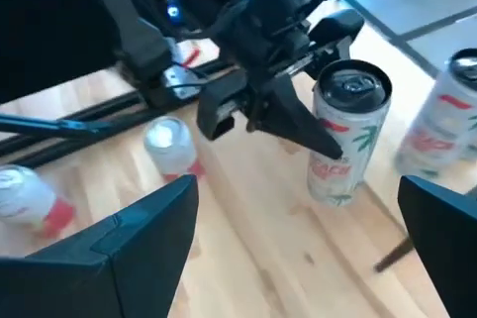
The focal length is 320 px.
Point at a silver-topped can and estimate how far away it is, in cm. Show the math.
Pixel: (15, 195)
Edge pixels: (12, 223), (38, 177)
Apparent size = √((38 − 12)² + (223 − 177)²) = 53 px
Real size ≈ 6.6 cm
Depth = focal length × real size / apparent size = 320 × 6.6 / 53 = 39.8 cm
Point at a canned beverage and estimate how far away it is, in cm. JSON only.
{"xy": [470, 91], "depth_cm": 27.5}
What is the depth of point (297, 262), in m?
0.472
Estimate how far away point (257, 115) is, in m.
0.257
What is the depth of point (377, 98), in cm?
23.3
